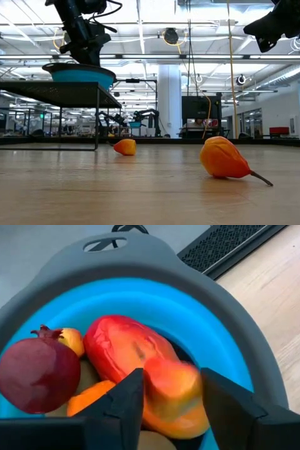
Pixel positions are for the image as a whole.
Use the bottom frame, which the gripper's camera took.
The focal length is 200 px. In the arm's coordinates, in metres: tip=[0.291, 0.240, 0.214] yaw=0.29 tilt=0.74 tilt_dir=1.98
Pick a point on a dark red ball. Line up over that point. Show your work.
Dark red ball: pixel (38, 375)
Going straight down, the gripper lands at: (171, 374)
Offset right in the image ≈ -0.075 m
Offset up in the image ≈ 0.000 m
Image right, in the arm's axes = (cos(yaw), sin(yaw)) = (cos(0.29), sin(0.29)) = (0.958, 0.286)
Image up, in the arm's axes = (-sin(yaw), cos(yaw)) = (-0.286, 0.958)
Move = offset right × image right + offset up × image up = -0.075 × (0.958, 0.286) + 0.000 × (-0.286, 0.958) = (-0.072, -0.021) m
New position = tip + move = (0.291, 0.240) + (-0.072, -0.021) = (0.219, 0.219) m
Distance to move = √((-0.072)² + (-0.021)²) = 0.075 m
Lined up before moving (within 0.02 m)? 0.075 ≥ 0.02, so no
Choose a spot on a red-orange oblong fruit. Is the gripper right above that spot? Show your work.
Red-orange oblong fruit: pixel (138, 359)
Going straight down, the gripper lands at: (171, 374)
Offset right in the image ≈ -0.022 m
Offset up in the image ≈ 0.015 m
Image right, in the arm's axes = (cos(yaw), sin(yaw)) = (cos(0.29), sin(0.29)) = (0.958, 0.286)
Image up, in the arm's axes = (-sin(yaw), cos(yaw)) = (-0.286, 0.958)
Move = offset right × image right + offset up × image up = -0.022 × (0.958, 0.286) + 0.015 × (-0.286, 0.958) = (-0.025, 0.008) m
New position = tip + move = (0.291, 0.240) + (-0.025, 0.008) = (0.266, 0.248) m
Distance to move = √((-0.025)² + 0.008²) = 0.026 m
Lined up (within 0.02 m)? 0.026 ≥ 0.02, so no
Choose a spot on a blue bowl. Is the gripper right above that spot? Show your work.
Blue bowl: pixel (225, 318)
Going straight down, the gripper lands at: (171, 374)
Offset right in the image ≈ 0.035 m
Offset up in the image ≈ 0.036 m
Image right, in the arm's axes = (cos(yaw), sin(yaw)) = (cos(0.29), sin(0.29)) = (0.958, 0.286)
Image up, in the arm's axes = (-sin(yaw), cos(yaw)) = (-0.286, 0.958)
Move = offset right × image right + offset up × image up = 0.035 × (0.958, 0.286) + 0.036 × (-0.286, 0.958) = (0.023, 0.044) m
New position = tip + move = (0.291, 0.240) + (0.023, 0.044) = (0.314, 0.284) m
Distance to move = √(0.023² + 0.044²) = 0.050 m
Lined up (within 0.02 m)? 0.050 ≥ 0.02, so no
